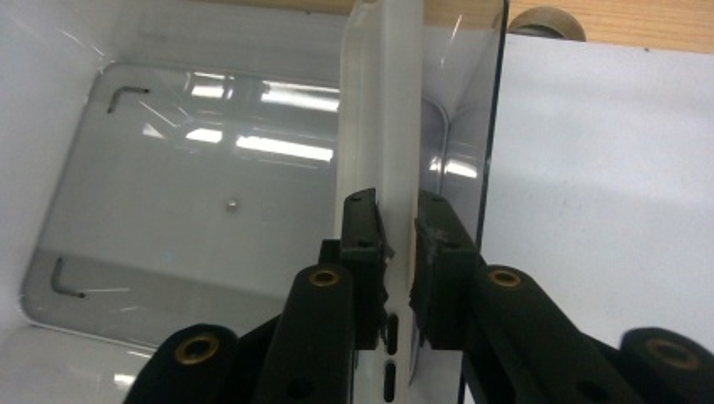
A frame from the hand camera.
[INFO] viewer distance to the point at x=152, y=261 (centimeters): 20.5
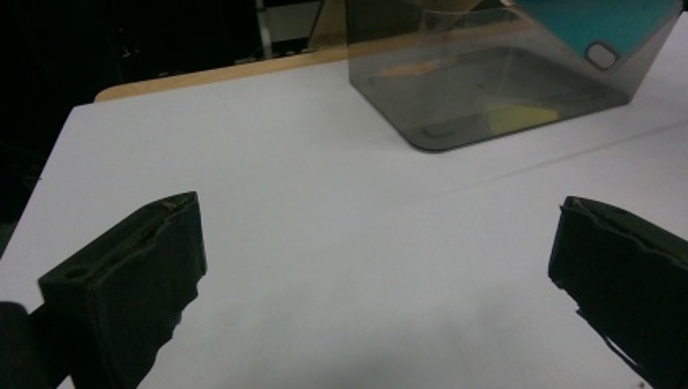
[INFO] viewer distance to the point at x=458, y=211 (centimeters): 22.0
